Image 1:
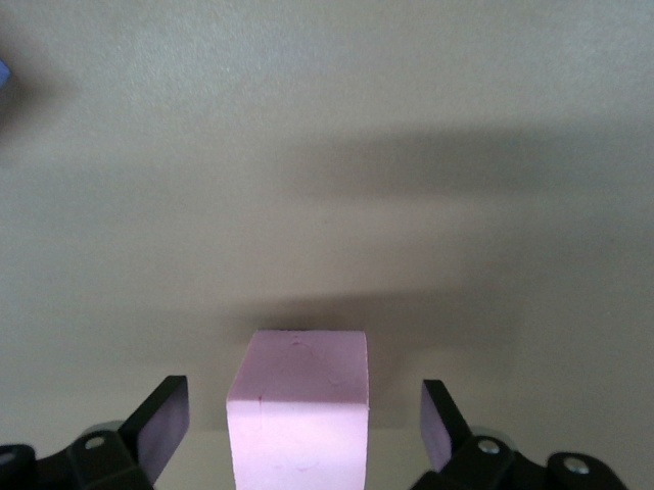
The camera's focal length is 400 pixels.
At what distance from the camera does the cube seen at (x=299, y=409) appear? 17.5 cm
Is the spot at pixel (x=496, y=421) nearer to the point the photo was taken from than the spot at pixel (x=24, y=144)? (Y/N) N
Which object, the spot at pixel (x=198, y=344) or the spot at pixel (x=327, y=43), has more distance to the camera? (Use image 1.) the spot at pixel (x=198, y=344)
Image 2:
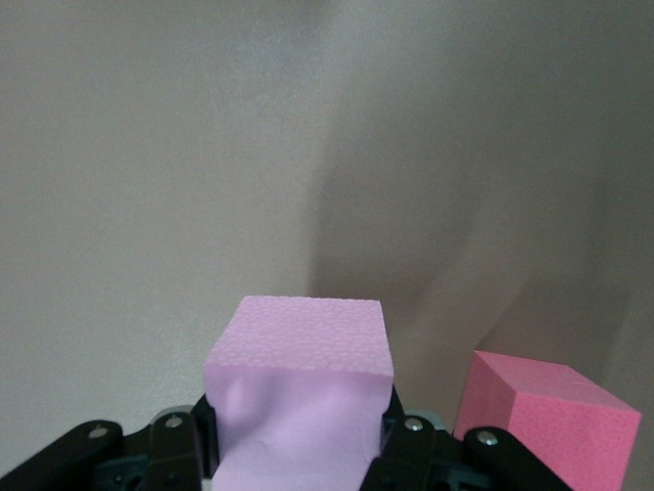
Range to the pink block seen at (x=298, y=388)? 12.1 cm
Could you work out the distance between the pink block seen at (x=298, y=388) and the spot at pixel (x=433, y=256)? 13.9 cm
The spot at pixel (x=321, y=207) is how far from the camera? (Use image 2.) 23.0 cm
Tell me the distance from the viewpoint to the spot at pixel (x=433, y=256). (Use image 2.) 23.4 cm
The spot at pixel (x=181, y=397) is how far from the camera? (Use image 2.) 24.7 cm
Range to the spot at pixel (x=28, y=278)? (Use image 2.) 23.7 cm
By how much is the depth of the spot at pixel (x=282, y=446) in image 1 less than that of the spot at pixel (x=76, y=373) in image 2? 6.3 cm
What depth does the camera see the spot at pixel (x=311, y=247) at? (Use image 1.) 21.1 cm
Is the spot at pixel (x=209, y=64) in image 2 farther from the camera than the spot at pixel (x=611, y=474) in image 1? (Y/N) Y
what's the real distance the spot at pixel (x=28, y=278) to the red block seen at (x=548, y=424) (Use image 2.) 29.6 cm
